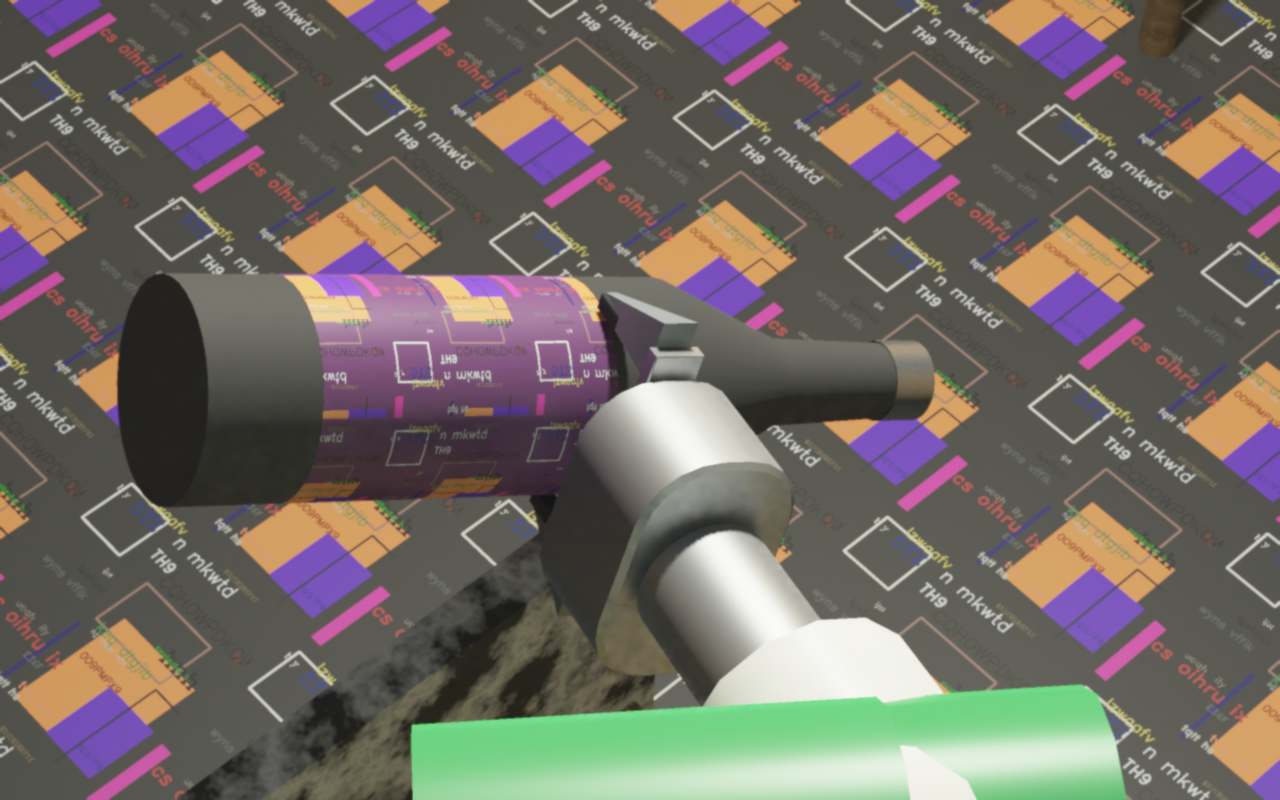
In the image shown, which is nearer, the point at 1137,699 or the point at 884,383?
the point at 884,383

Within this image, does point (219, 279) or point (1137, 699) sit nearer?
point (219, 279)

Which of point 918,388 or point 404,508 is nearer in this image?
point 918,388

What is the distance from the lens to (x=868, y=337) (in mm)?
2180

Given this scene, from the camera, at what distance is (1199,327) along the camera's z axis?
86.21 inches

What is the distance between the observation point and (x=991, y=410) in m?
2.143

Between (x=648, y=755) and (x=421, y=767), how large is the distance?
5.2 centimetres

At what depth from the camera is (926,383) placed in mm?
1149

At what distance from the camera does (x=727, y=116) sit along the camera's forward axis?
90.72 inches

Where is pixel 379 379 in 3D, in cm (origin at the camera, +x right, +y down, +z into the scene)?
(-8.4, -0.7, 100.6)

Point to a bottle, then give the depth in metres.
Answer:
[434, 382], 1.016 metres

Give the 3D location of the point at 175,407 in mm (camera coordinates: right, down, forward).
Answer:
(-149, 2, 997)

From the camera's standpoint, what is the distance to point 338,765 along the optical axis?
107.9 centimetres

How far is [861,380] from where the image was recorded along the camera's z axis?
1134 millimetres

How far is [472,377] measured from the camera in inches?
40.29

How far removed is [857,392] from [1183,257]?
3.747 ft

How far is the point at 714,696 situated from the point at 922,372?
248 mm

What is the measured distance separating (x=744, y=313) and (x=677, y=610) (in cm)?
121.9
